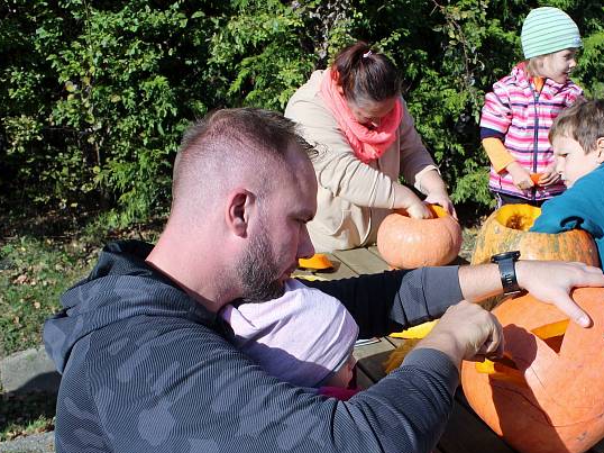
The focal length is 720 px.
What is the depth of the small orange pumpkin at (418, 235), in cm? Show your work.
Endpoints: (376, 236), (462, 236)
Real size ≈ 38.5 cm
Size in pixels = 462 − 376 = 86 px
Distance from the camera = focal length × real size ÷ size in pixels = 720 × 38.5 ÷ 86 = 322.3 cm
